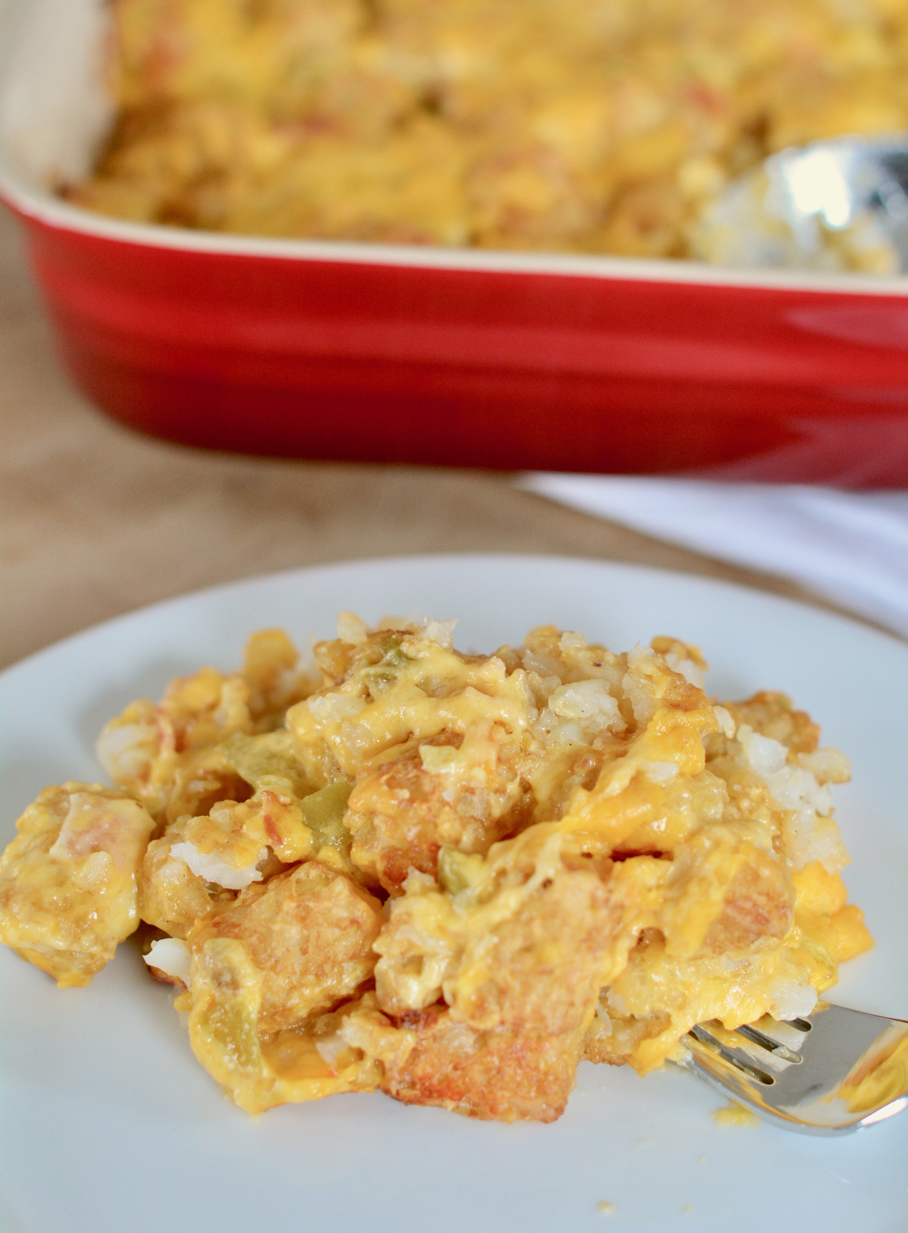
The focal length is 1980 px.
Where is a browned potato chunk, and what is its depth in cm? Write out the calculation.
Location: (484, 1070)
Edges: (386, 1063), (573, 1078)
Span in the image = √((573 - 386)² + (1078 - 1063)²) = 188 px
Actual span ≈ 2.9 cm
Depth = focal length · actual span / span in the image = 1980 · 2.9 / 188 = 30.5 cm
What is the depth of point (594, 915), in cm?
29.7
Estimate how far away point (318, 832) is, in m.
0.322
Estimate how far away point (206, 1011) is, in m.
0.308
